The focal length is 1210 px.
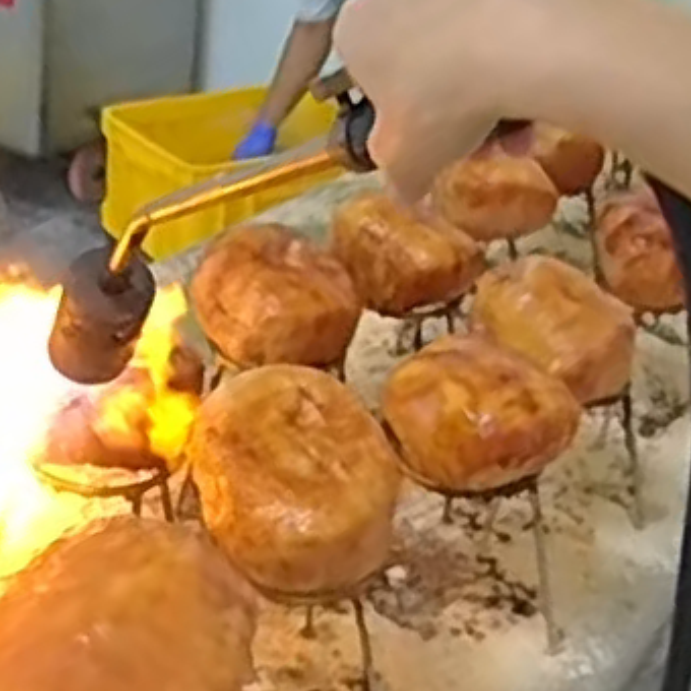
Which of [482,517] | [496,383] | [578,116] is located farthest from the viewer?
[482,517]

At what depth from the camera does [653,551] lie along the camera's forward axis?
41.29 inches

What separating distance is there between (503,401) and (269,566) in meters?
0.215

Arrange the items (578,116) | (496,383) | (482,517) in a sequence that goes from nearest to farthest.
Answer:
(578,116), (496,383), (482,517)

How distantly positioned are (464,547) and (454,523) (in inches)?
1.15

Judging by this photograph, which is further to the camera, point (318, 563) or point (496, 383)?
point (496, 383)

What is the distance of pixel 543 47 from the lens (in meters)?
0.321

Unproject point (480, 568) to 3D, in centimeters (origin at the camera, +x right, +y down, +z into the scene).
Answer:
(11.6, 19.1, 103.2)

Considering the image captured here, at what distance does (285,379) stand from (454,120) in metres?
0.437

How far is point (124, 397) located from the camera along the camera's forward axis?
778mm

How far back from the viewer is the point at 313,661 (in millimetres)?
901

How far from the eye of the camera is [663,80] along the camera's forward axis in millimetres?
301

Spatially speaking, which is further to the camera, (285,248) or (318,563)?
(285,248)

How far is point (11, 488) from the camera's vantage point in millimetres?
927

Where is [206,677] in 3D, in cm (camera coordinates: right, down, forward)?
(-6.5, 15.5, 56.6)

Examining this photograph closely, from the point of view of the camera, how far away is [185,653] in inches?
22.19

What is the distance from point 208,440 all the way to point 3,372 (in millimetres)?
245

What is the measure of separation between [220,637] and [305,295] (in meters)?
0.412

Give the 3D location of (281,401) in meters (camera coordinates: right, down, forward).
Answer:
(-0.040, 0.035, 0.757)

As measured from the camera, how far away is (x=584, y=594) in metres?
0.989

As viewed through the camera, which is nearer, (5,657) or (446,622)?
(5,657)

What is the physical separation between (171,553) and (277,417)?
174 mm

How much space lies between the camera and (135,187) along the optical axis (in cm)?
269.5
